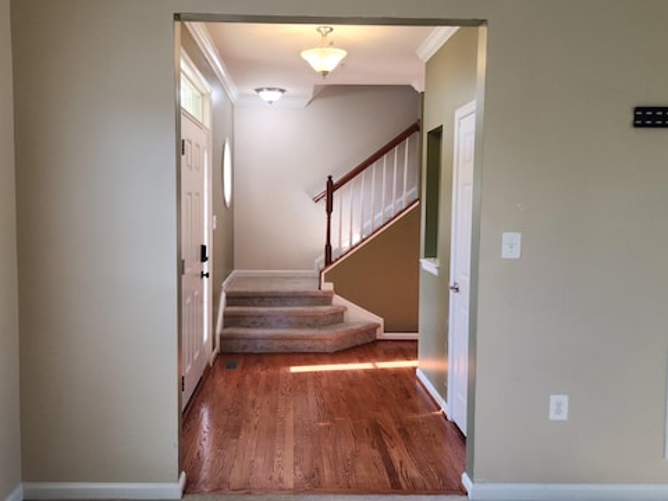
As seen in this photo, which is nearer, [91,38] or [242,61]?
[91,38]

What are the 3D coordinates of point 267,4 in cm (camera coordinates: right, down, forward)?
(-30, -110, 247)

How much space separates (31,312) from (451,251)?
247cm

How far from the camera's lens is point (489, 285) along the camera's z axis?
104 inches

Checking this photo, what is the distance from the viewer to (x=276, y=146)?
708 cm

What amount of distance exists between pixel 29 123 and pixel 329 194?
394 cm

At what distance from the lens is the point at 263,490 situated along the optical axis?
2728 mm

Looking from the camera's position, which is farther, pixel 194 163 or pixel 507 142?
pixel 194 163

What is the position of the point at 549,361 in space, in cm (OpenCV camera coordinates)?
(102, 53, 268)

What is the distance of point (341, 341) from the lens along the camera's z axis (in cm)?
553

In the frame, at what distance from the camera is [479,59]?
2.63 meters

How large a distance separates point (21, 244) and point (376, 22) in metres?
1.91

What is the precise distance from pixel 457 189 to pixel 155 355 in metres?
2.11

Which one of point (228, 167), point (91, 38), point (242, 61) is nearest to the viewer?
point (91, 38)

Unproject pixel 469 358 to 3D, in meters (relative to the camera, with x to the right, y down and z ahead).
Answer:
(0.67, 0.53, 2.75)

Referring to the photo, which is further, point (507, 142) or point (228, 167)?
point (228, 167)

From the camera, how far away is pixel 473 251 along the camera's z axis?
2.70 meters

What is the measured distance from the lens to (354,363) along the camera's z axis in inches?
200

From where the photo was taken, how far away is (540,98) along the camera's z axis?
2.59 m

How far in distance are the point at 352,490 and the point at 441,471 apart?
1.77ft

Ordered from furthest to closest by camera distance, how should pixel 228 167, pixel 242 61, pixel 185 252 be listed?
pixel 228 167, pixel 242 61, pixel 185 252

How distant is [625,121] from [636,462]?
1.62 meters

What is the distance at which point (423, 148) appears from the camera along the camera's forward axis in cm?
447
